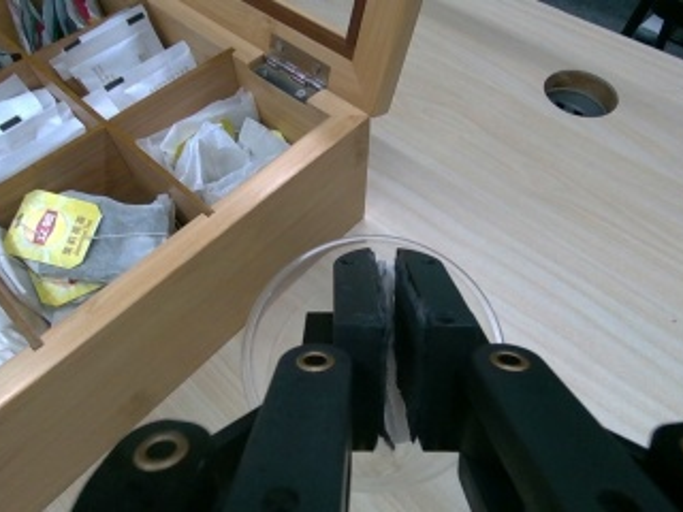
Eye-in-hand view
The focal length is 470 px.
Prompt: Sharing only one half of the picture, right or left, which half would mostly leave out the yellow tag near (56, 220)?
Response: Right

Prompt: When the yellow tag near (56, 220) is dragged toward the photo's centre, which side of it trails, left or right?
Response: Left

